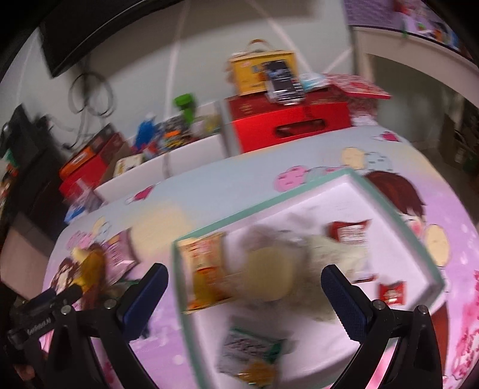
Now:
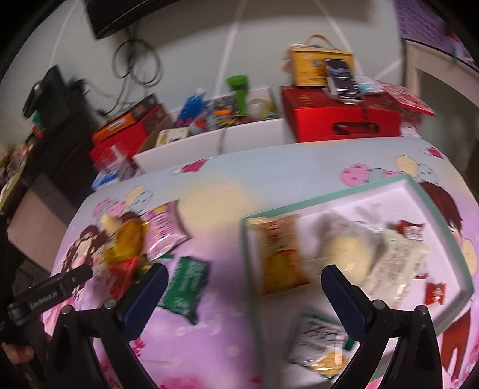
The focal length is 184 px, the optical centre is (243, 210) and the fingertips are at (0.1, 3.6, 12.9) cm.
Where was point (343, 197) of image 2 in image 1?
[273, 205]
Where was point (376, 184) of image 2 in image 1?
[312, 185]
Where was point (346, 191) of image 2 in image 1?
[277, 197]
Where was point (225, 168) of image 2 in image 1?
[168, 193]
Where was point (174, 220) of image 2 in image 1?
[125, 248]
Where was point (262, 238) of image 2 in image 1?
[189, 258]
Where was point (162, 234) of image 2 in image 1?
[115, 261]
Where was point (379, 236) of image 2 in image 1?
[306, 244]
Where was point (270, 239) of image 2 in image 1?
[193, 259]
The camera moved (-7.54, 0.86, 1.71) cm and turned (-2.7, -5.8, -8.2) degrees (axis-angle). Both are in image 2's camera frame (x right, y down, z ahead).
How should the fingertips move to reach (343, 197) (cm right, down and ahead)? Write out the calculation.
In image 1: (273, 205)
Lens distortion: too large to triangulate
Estimated depth ≈ 23.3 cm
Right of the camera ≈ 14.2 cm
Down from the camera ≈ -1.9 cm
From the fingertips = (right, down, depth) − fingertips = (14.2, -1.9, 23.3) − (0.1, 3.6, 12.9) = (14.1, -5.5, 10.4) cm
Would the fingertips close on that exact spot? no
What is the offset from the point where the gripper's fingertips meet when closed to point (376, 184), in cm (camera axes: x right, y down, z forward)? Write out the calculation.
In image 1: (312, 185)
Lens distortion: too large to triangulate
Estimated depth ≈ 22.4 cm
Right of the camera ≈ 20.2 cm
Down from the camera ≈ -4.0 cm
From the fingertips = (right, down, depth) − fingertips = (20.2, -4.0, 22.4) − (0.1, 3.6, 12.9) = (20.1, -7.6, 9.5) cm
Would the fingertips close on that exact spot? no
